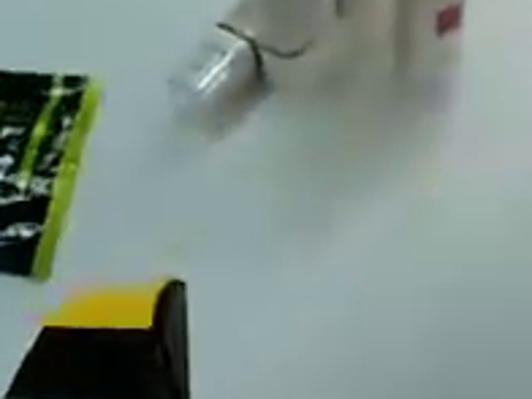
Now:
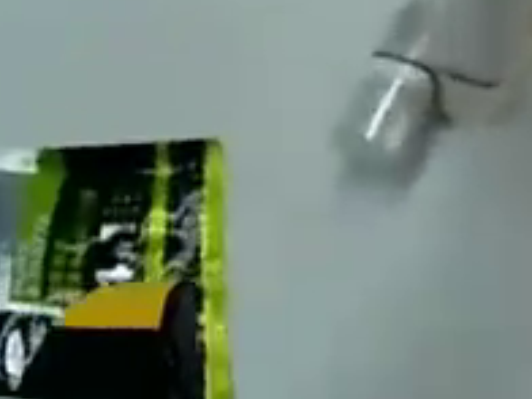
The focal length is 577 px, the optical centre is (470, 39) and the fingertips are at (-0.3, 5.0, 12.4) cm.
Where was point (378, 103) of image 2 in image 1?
[213, 65]
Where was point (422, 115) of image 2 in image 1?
[244, 77]
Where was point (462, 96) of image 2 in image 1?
[277, 65]
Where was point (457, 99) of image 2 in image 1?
[275, 68]
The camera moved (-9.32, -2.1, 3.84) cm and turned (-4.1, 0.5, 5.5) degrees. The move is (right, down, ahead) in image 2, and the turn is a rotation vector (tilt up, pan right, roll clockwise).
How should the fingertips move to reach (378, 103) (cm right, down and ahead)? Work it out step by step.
Match in image 1: (213, 65)
Lens distortion: too large to triangulate
Depth by eye ≈ 22.4 cm
Right of the camera = (x - centre x) · depth / focal length = (378 - 470) · 22.4 / 577 = -3.6 cm
Down from the camera = (y - centre y) · depth / focal length = (103 - 39) · 22.4 / 577 = 2.5 cm
From the fingertips = (right, down, depth) - fingertips = (-3.6, 2.5, 22.4) - (-0.3, 5.0, 12.4) = (-3.3, -2.5, 10.0) cm
Between the fingers? no
